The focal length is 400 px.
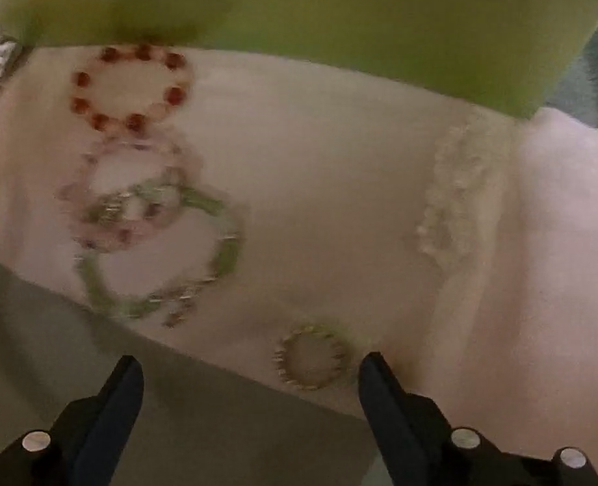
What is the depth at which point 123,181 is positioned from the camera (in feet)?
0.486

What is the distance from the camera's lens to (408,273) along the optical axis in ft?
0.419

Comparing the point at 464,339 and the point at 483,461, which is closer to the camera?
the point at 483,461

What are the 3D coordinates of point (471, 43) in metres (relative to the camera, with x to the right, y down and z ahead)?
(0.057, -0.064, 0.109)

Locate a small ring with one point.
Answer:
[313,356]

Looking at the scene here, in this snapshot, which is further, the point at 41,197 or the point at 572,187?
the point at 41,197

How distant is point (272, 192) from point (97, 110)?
0.308 feet

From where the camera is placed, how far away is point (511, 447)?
0.361ft

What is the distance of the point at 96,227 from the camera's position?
145 millimetres

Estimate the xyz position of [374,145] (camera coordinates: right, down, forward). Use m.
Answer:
(0.027, -0.035, 0.138)

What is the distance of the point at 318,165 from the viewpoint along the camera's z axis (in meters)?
0.139

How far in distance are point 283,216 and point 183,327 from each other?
0.170 ft

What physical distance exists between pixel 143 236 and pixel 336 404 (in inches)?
3.61

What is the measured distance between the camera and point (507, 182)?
0.425 ft

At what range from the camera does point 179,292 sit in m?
0.136

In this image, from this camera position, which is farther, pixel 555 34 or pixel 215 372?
pixel 215 372

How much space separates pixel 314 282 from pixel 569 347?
0.315 ft

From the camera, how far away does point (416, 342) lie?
0.123 meters
